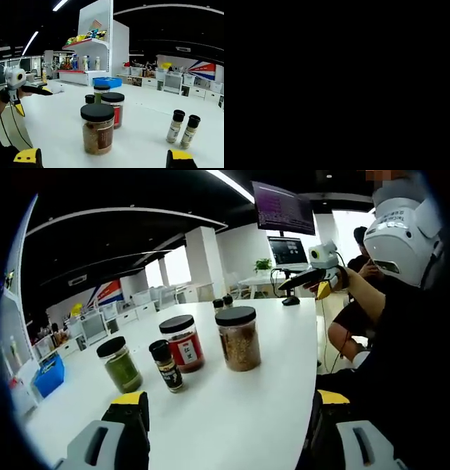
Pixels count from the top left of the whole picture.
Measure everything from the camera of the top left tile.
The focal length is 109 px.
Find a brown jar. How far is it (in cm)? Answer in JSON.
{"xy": [97, 128], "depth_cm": 24.1}
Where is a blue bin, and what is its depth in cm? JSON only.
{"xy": [107, 81], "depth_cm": 105.0}
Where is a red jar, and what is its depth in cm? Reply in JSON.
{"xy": [118, 115], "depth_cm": 37.6}
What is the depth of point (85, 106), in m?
0.279
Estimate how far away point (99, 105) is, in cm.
28.9
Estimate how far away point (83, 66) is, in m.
1.223
